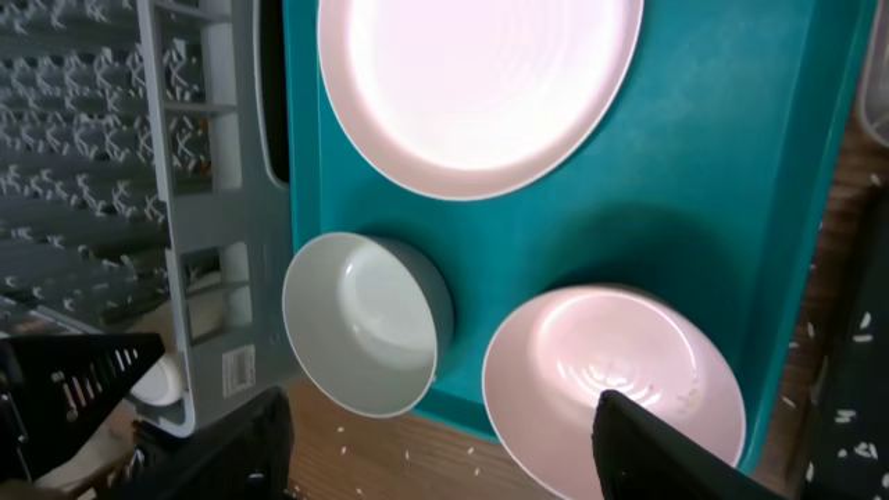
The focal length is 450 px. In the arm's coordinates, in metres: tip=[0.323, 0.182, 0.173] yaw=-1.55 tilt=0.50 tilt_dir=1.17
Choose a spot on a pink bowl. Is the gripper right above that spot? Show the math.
Pink bowl: pixel (593, 339)
Where the gripper would land: (586, 247)
Offset right in the image ~ 0.009 m
Offset up in the image ~ -0.052 m
Image right, in the arm's axes = (cos(yaw), sin(yaw)) = (cos(-1.55), sin(-1.55)) = (0.021, -1.000)
Image up, in the arm's axes = (-sin(yaw), cos(yaw)) = (1.000, 0.021)
Move = offset right * image right + offset up * image up = 0.009 * (0.021, -1.000) + (-0.052) * (1.000, 0.021) = (-0.052, -0.010) m
Target = tip + move = (0.323, 0.182) + (-0.052, -0.010) = (0.271, 0.172) m
Length of the move = sqrt((-0.052)**2 + (-0.010)**2) = 0.053 m
Lined up (within 0.02 m)? 0.053 >= 0.02, so no
